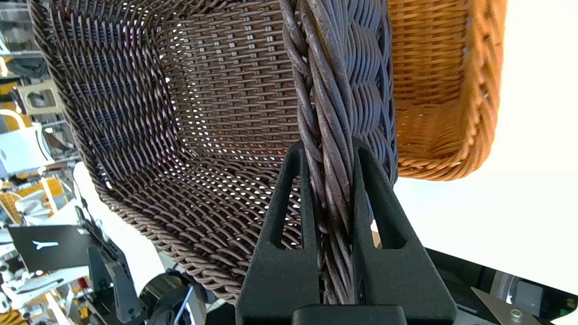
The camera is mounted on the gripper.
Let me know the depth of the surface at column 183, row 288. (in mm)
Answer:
Looks like 505 millimetres.
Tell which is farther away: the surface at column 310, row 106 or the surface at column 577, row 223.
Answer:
The surface at column 577, row 223 is deeper.
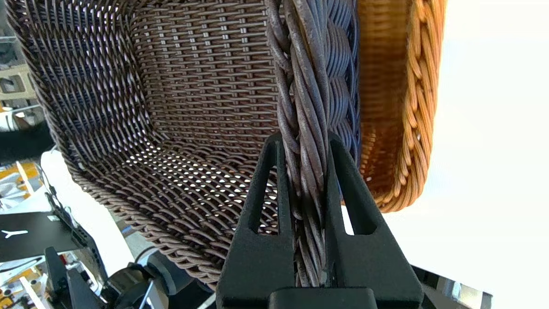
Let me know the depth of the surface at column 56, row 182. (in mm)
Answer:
Looks like 1048 millimetres.
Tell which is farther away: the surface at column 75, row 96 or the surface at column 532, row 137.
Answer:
The surface at column 75, row 96 is deeper.
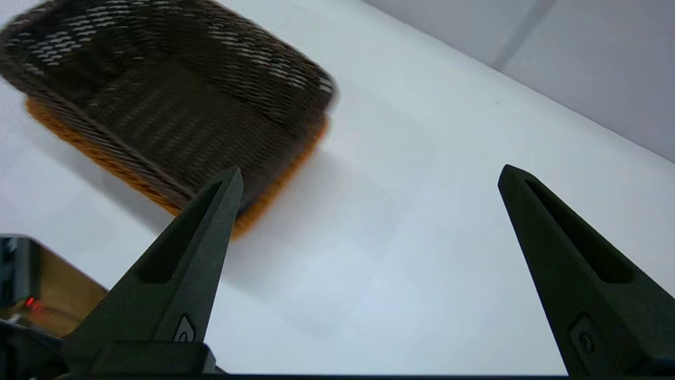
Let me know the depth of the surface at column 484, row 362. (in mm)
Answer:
Looks like 382 millimetres.
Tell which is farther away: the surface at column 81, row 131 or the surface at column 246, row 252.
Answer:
The surface at column 246, row 252 is deeper.
